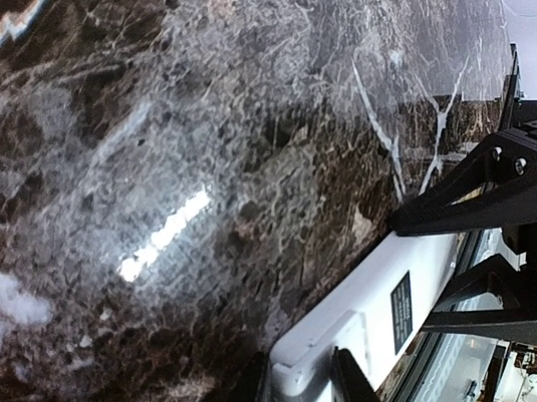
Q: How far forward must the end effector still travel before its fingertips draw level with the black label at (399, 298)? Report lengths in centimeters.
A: ~3.5 cm.
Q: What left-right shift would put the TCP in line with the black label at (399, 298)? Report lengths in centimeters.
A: 3.9 cm to the right.
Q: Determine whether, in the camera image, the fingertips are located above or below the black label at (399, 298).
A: Below.
